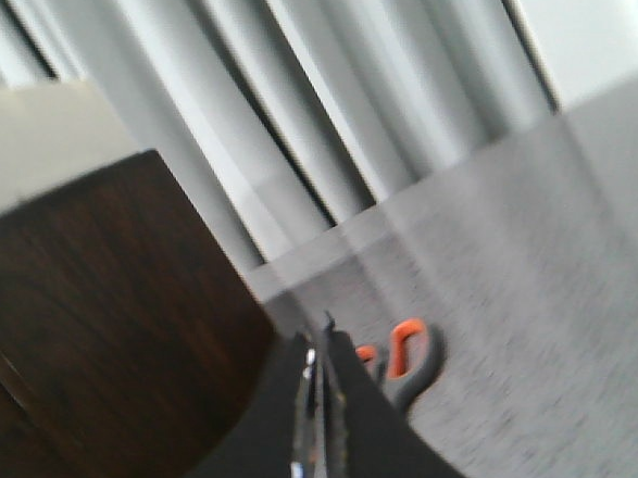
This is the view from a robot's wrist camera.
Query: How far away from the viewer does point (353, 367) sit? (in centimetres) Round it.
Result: 9 centimetres
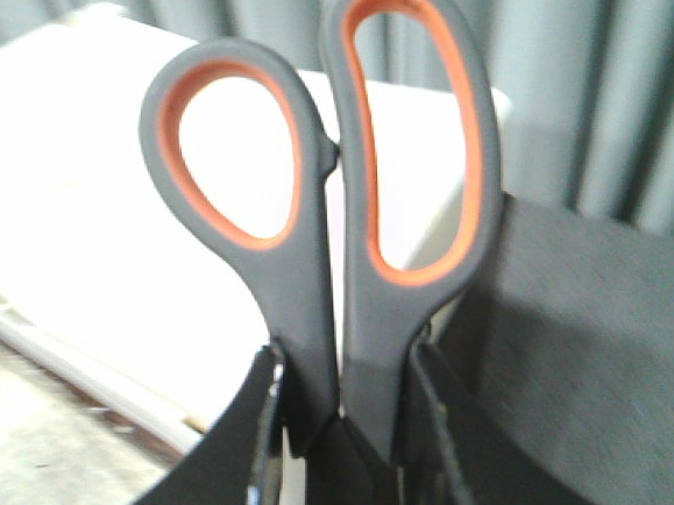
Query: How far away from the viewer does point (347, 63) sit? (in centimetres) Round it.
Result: 11 centimetres
